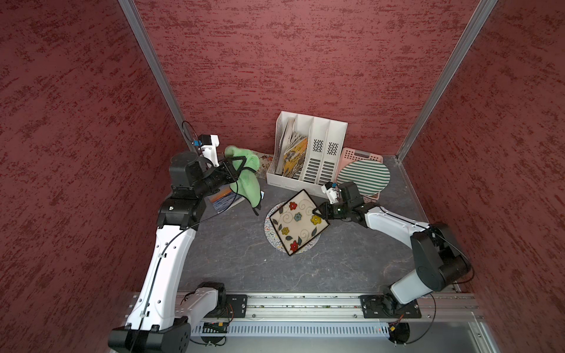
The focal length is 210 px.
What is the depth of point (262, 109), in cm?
104.1
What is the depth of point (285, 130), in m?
0.999
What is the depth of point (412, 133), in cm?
111.4
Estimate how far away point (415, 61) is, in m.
0.866
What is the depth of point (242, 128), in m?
1.127
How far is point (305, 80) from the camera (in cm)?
92.2
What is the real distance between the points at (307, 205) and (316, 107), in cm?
47.4
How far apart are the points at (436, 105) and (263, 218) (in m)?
0.950
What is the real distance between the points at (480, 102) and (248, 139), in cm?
100.2
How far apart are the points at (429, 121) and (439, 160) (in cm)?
20.6
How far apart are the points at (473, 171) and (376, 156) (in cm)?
41.7
